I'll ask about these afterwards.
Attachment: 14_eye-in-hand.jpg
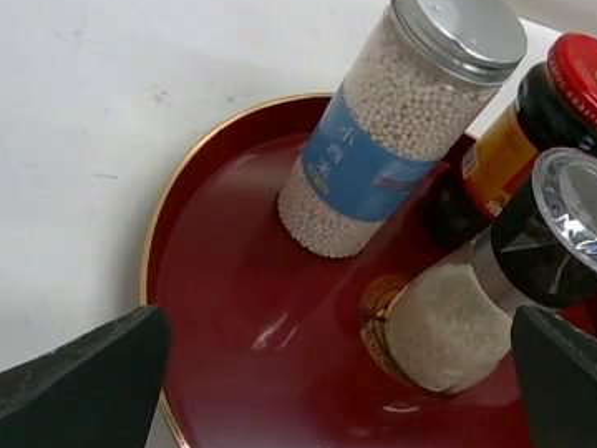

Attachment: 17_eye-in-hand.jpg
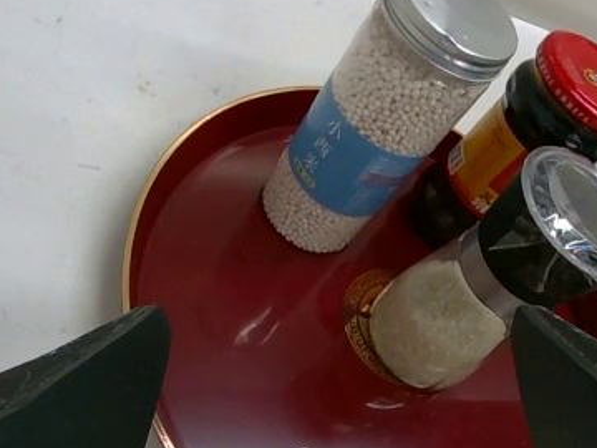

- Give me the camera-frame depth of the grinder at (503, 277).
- 26 cm
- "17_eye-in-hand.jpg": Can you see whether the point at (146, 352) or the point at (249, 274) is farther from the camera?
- the point at (249, 274)
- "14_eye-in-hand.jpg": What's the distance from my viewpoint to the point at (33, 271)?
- 29 cm
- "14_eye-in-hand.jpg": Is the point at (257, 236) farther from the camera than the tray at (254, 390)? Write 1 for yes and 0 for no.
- 1
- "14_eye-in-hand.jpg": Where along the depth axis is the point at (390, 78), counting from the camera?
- 26 cm
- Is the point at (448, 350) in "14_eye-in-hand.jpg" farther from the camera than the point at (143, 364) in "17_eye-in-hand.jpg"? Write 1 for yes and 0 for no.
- 1
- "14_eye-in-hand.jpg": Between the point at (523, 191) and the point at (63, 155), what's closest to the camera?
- the point at (523, 191)
